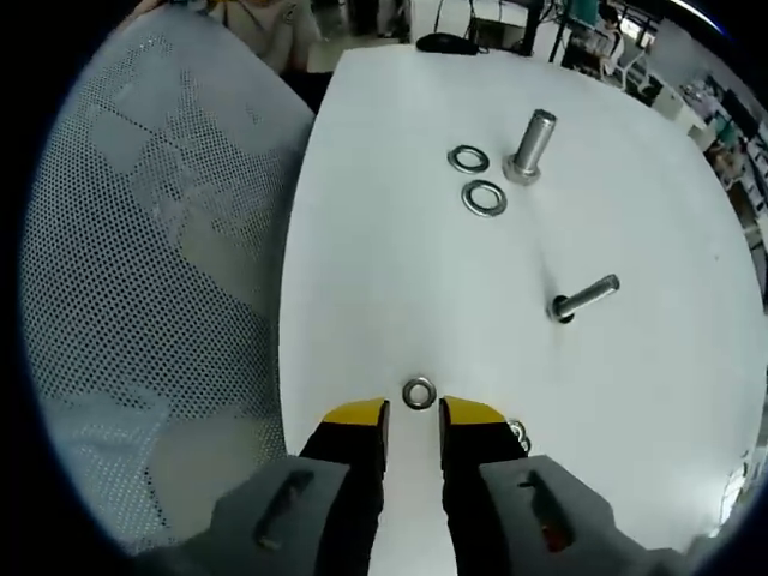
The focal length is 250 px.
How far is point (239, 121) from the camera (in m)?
0.155
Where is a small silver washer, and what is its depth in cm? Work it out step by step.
Pixel: (418, 393)
Edges: (402, 393), (436, 393)
Size in pixels = 436 − 402 = 34 px
Real size ≈ 2.0 cm
Distance from the camera = focal length × real size / size in pixels = 250 × 2.0 / 34 = 14.7 cm
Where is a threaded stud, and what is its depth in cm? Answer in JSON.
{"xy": [531, 144], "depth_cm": 15.0}
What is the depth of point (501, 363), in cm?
14.6
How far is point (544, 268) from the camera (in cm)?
16.5
